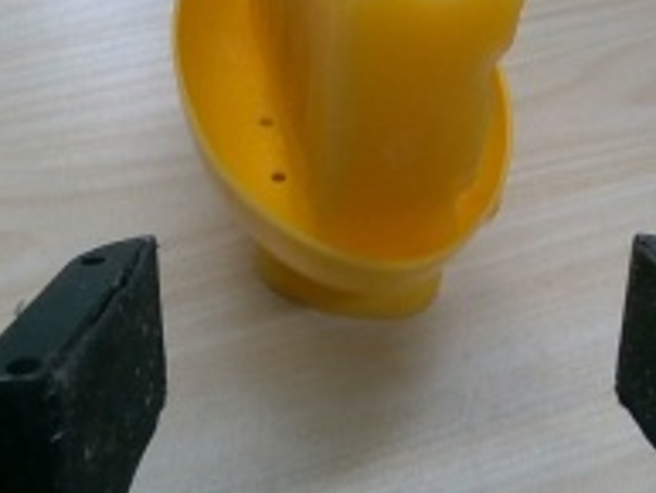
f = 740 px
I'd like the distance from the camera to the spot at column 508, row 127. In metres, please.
The spot at column 508, row 127 sits about 0.177 metres away.
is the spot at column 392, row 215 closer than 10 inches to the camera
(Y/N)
Y.
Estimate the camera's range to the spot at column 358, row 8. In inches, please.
4.4 inches.
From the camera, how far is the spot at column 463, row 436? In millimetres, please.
Around 175 millimetres.
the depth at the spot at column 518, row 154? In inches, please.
Looks like 9.1 inches.
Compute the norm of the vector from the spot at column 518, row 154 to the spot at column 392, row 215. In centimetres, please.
The distance is about 10.2 centimetres.
